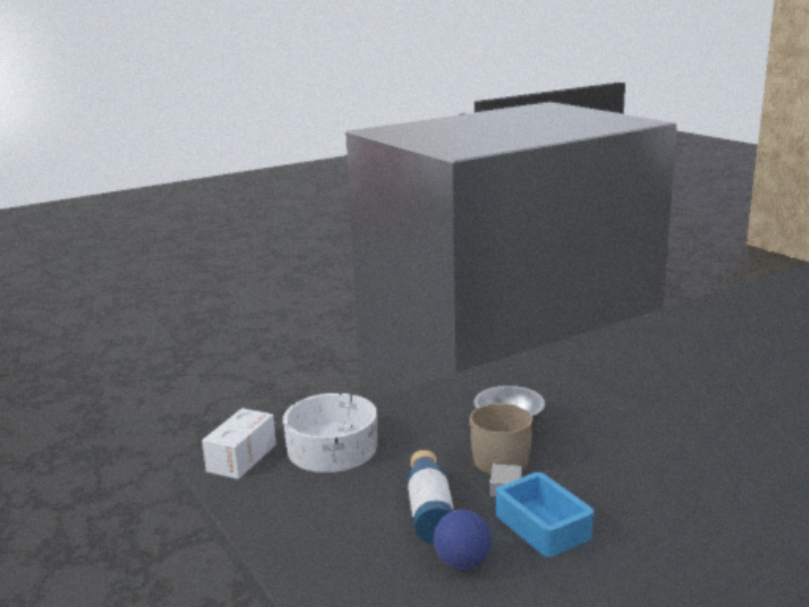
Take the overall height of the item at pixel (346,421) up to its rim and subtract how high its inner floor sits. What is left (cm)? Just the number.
4.0
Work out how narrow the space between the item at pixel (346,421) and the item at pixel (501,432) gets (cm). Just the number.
11.7
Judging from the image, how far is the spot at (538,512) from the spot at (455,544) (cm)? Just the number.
14.3
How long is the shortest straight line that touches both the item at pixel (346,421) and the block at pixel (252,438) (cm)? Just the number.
1.7
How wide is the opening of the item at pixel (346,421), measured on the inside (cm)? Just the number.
10.5
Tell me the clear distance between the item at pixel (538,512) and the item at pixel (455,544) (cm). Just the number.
4.7
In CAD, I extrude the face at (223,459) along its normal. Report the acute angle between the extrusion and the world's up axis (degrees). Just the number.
90
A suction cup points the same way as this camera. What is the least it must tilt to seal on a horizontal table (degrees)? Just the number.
69
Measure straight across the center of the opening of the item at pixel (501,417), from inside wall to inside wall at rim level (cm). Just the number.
6.9
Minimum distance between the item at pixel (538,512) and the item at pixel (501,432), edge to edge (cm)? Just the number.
4.8
